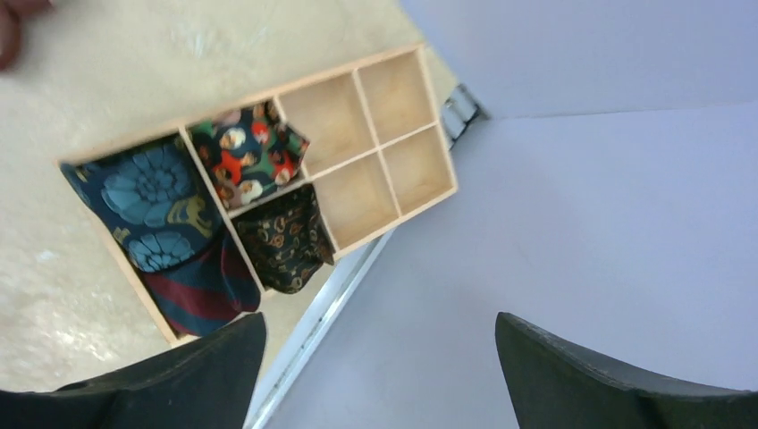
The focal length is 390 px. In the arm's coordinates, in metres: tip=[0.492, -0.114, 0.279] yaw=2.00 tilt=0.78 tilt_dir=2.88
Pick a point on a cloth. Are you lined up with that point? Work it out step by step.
Cloth: at (280, 228)
Where the gripper would land if lowered vertically: (248, 231)
Gap right in the picture ≈ 0.023 m
Gap up in the picture ≈ 0.002 m
Picture right, in the arm's axes = (cos(yaw), sin(yaw)) = (cos(2.00), sin(2.00)) = (-0.416, 0.909)
Picture up, in the arm's axes = (-sin(yaw), cos(yaw)) = (-0.909, -0.416)
Move = gap right · picture right + gap up · picture up = 0.023 · (-0.416, 0.909) + 0.002 · (-0.909, -0.416) = (-0.011, 0.020) m
Target = tip + move = (0.492, -0.114) + (-0.011, 0.020) = (0.481, -0.094) m
Length of the move = √((-0.011)² + 0.020²) = 0.023 m
Lined up (within 0.02 m)? 0.023 ≥ 0.02, so no
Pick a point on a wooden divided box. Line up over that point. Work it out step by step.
Wooden divided box: at (358, 107)
Where the gripper would land if lowered vertically: (248, 231)
Gap right in the picture ≈ 0.116 m
Gap up in the picture ≈ 0.105 m
Picture right, in the arm's axes = (cos(yaw), sin(yaw)) = (cos(2.00), sin(2.00)) = (-0.416, 0.909)
Picture up, in the arm's axes = (-sin(yaw), cos(yaw)) = (-0.909, -0.416)
Move = gap right · picture right + gap up · picture up = 0.116 · (-0.416, 0.909) + 0.105 · (-0.909, -0.416) = (-0.144, 0.062) m
Target = tip + move = (0.492, -0.114) + (-0.144, 0.062) = (0.348, -0.052) m
Length of the move = √((-0.144)² + 0.062²) = 0.157 m
Lined up before the move (within 0.02 m)? 0.157 ≥ 0.02, so no
